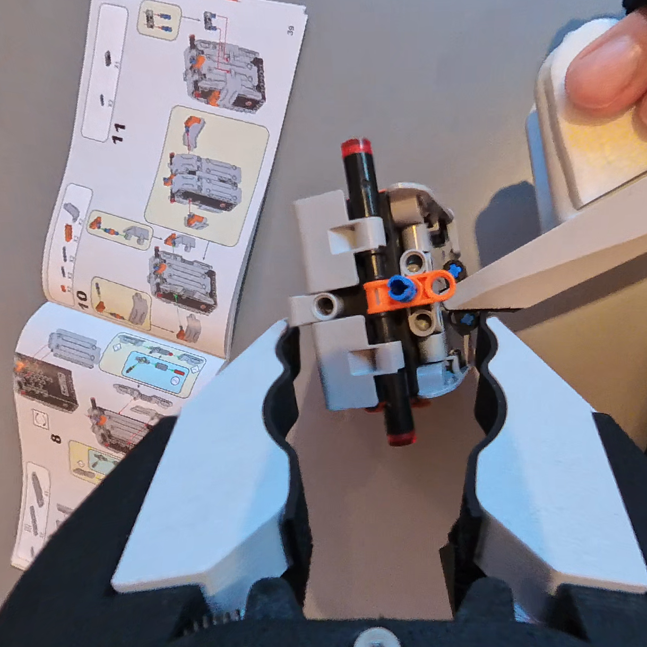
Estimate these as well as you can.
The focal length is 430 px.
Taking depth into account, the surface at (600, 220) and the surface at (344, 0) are 7.5in apart.
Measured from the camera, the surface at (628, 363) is 7.1in away.
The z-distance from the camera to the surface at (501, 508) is 2.6in.
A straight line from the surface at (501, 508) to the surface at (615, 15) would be 8.9in long.
